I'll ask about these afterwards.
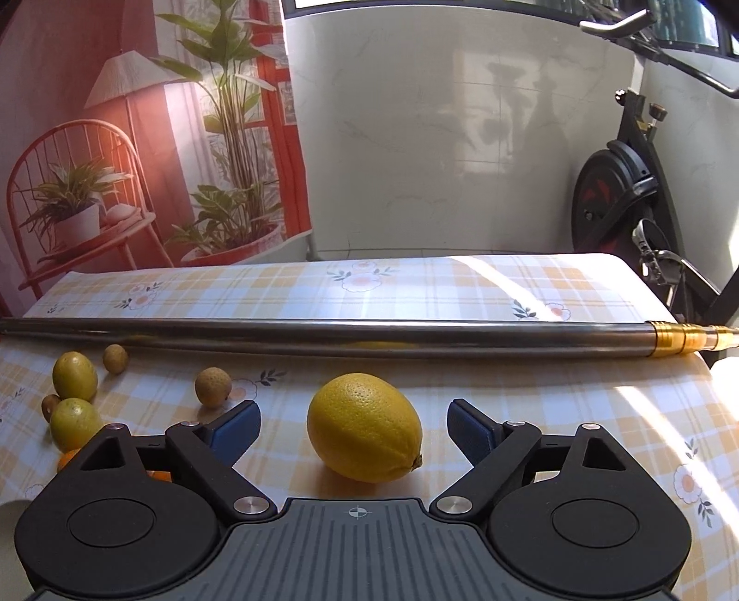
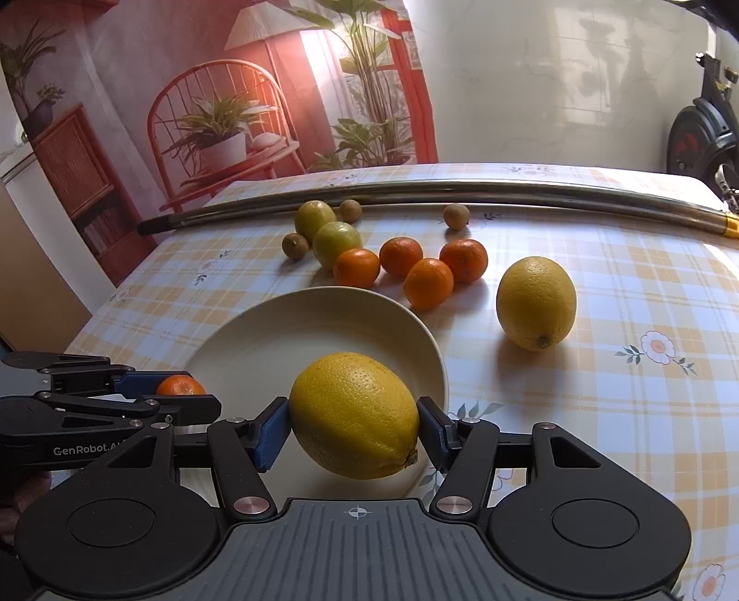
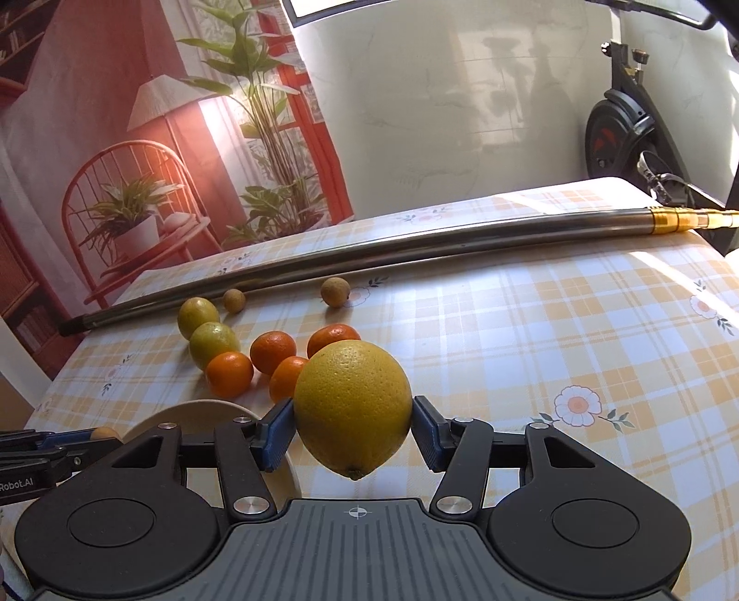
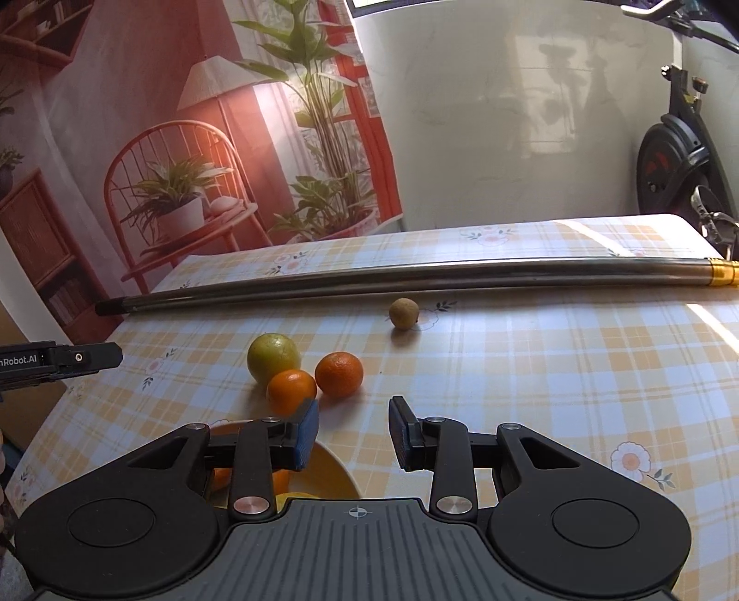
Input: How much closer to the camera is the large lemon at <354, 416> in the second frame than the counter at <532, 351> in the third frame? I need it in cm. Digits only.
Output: 10.0
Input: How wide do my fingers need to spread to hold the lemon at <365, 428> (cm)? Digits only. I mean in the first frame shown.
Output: 5.6
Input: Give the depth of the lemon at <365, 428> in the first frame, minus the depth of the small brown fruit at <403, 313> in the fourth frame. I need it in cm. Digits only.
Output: -15.0
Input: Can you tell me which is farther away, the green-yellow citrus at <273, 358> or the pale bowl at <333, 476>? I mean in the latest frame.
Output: green-yellow citrus
